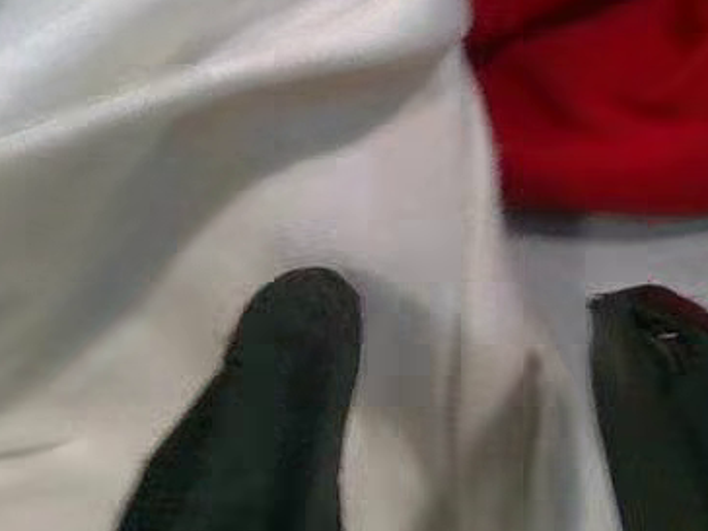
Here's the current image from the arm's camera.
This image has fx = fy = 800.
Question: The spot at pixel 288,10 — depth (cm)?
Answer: 11.4 centimetres.

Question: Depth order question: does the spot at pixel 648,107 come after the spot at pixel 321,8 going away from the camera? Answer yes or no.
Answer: Yes.

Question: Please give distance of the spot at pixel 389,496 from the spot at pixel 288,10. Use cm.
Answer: 7.3 centimetres.

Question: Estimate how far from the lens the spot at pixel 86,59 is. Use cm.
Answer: 10.7 centimetres.

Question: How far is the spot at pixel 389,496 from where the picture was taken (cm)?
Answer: 11.7 centimetres.

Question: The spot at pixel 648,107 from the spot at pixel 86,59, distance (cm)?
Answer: 9.9 centimetres.

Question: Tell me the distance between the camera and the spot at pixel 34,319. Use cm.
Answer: 12.1 centimetres.

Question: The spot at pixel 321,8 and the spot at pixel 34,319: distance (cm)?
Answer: 6.3 centimetres.

